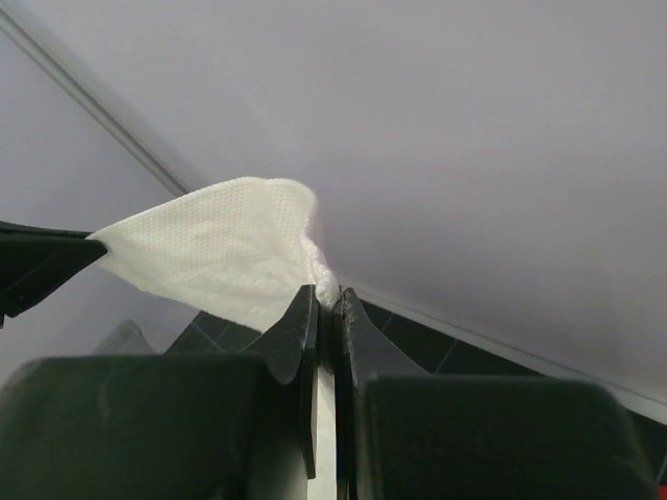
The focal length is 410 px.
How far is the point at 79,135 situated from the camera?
2.323 ft

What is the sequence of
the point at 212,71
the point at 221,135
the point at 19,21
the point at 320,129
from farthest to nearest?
the point at 19,21 → the point at 221,135 → the point at 212,71 → the point at 320,129

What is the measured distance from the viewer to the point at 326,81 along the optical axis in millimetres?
284

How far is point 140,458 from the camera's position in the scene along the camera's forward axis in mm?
29

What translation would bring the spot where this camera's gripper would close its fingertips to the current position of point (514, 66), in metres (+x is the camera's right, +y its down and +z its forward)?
(0.088, -0.105, 0.042)

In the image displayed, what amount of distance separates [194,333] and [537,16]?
799 millimetres

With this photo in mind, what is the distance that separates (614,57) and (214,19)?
26.8 cm

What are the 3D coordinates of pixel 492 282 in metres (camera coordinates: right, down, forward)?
(0.139, 0.029, 0.361)

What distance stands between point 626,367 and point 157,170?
2.533 feet

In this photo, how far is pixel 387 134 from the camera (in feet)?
0.949

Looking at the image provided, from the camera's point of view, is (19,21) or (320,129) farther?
(19,21)

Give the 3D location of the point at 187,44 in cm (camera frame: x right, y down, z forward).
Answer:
(-13.1, -18.2, 35.9)

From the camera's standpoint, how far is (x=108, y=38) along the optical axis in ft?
1.475

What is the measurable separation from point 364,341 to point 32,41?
0.790 m

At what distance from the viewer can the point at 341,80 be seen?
0.898 feet

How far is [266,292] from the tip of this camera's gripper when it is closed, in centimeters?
12.5

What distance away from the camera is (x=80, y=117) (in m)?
0.704

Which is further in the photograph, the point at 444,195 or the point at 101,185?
the point at 101,185

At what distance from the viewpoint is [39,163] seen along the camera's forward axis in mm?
681

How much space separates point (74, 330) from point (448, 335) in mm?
686

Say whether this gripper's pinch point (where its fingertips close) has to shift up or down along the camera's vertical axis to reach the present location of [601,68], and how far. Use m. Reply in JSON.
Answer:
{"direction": "up", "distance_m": 0.094}

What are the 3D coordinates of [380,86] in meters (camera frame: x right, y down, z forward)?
(0.029, -0.102, 0.256)

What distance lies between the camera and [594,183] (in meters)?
0.216

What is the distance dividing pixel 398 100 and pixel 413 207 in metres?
0.109

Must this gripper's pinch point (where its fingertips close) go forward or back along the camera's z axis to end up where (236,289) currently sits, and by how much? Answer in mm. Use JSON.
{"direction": "forward", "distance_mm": 126}

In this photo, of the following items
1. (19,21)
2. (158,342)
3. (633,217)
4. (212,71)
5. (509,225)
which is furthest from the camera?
(158,342)

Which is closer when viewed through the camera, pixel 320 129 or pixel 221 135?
pixel 320 129
